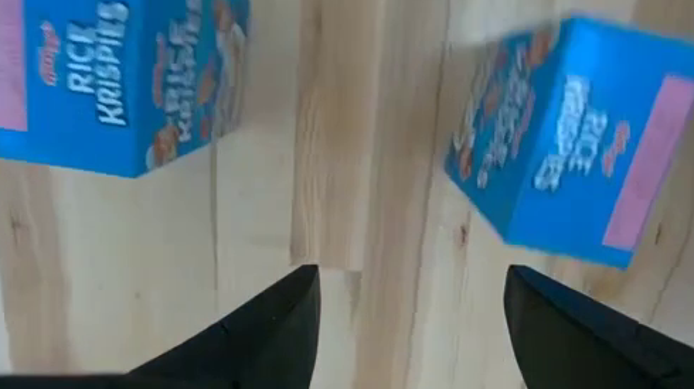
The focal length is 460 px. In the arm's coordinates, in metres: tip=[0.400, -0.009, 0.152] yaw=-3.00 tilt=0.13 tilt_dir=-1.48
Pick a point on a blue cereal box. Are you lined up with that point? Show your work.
Blue cereal box: at (585, 86)
Going straight down, the gripper lands at: (389, 179)
Offset right in the picture ≈ 0.052 m
Offset up in the picture ≈ 0.047 m
Picture right, in the arm's axes = (cos(yaw), sin(yaw)) = (cos(-3.00), sin(-3.00)) = (-0.990, -0.141)
Picture up, in the arm's axes = (-sin(yaw), cos(yaw)) = (0.141, -0.990)
Move = offset right × picture right + offset up × picture up = 0.052 × (-0.990, -0.141) + 0.047 × (0.141, -0.990) = (-0.045, -0.054) m
New position = tip + move = (0.400, -0.009) + (-0.045, -0.054) = (0.355, -0.063) m
Length of the move = √((-0.045)² + (-0.054)²) = 0.070 m
Lined up (within 0.02 m)? 0.070 ≥ 0.02, so no
